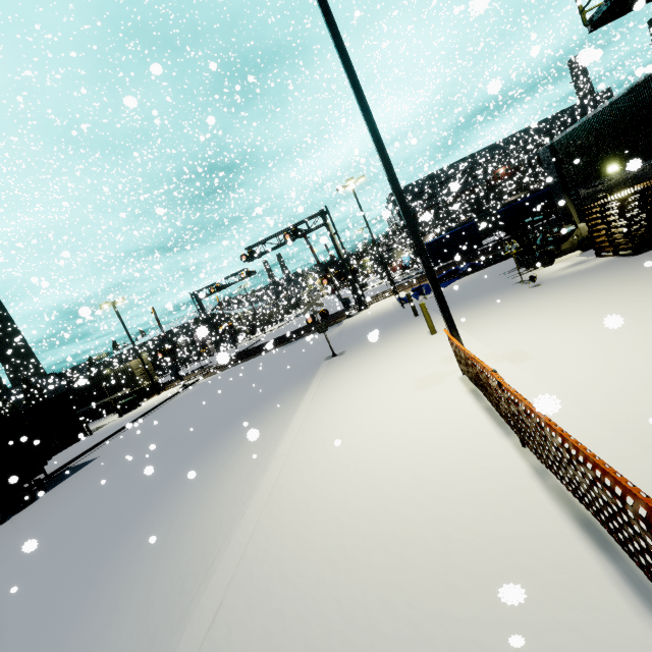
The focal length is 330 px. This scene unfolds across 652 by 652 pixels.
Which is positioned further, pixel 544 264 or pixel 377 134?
pixel 544 264

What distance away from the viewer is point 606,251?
11781mm

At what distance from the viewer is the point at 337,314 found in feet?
111

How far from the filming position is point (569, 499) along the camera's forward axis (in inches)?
129

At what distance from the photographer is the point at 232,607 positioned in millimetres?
3748

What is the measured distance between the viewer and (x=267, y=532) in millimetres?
4797

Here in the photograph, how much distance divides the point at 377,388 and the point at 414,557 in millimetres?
5205

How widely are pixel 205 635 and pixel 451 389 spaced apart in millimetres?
5388

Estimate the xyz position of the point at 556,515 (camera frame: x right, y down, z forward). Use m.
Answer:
(2.24, 1.85, 3.17)

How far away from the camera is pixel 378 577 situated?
334 centimetres

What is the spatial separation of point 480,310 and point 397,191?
284 inches

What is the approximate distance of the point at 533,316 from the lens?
30.2 feet

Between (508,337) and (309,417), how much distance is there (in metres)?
5.60

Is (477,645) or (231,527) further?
(231,527)

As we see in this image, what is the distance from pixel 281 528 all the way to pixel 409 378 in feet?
15.5

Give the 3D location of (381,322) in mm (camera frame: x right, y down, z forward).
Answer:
(3042, -195, 17859)

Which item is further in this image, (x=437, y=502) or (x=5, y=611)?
(x=5, y=611)

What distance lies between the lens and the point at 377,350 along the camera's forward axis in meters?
12.3

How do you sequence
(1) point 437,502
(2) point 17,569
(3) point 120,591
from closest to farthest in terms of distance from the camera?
(1) point 437,502, (3) point 120,591, (2) point 17,569

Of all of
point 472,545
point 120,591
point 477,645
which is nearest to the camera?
point 477,645

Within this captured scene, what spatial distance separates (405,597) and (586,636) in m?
1.36

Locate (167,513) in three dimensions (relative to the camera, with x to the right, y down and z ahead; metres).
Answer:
(-3.57, 4.24, 7.35)

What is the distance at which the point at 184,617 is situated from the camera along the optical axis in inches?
164
